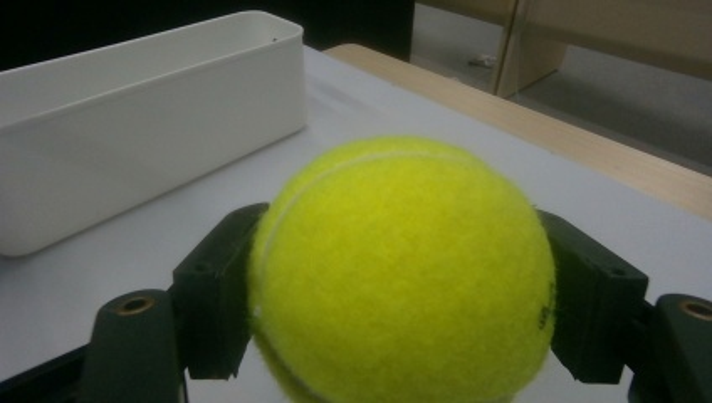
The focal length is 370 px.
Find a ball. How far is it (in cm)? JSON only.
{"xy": [402, 264], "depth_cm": 6.8}
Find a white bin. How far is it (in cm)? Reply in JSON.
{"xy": [130, 115], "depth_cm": 25.3}
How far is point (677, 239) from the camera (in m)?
0.260
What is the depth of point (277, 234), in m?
0.075
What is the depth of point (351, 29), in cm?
127.3
